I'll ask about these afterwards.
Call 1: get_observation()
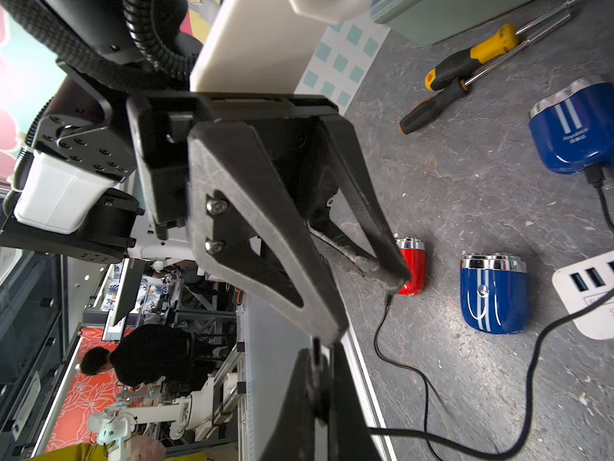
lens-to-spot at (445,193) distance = 33 centimetres
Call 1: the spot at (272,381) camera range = 65 centimetres
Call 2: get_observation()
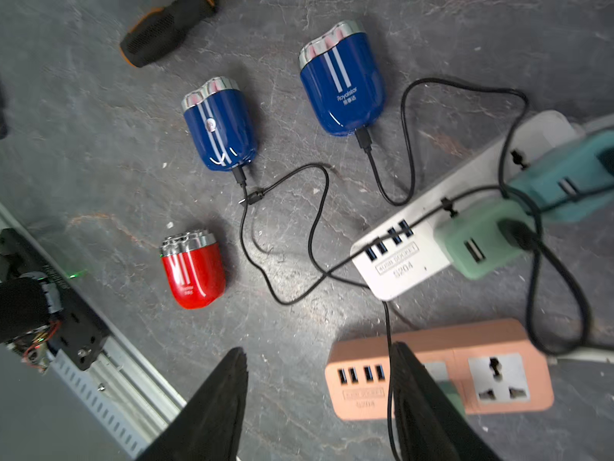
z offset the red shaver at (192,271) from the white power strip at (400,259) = 5 centimetres
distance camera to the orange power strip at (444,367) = 19 centimetres
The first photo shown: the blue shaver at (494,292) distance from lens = 23 centimetres
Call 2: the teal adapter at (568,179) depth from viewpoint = 12 centimetres
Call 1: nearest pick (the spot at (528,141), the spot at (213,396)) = the spot at (528,141)
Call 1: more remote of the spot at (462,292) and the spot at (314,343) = the spot at (462,292)
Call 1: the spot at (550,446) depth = 21 centimetres
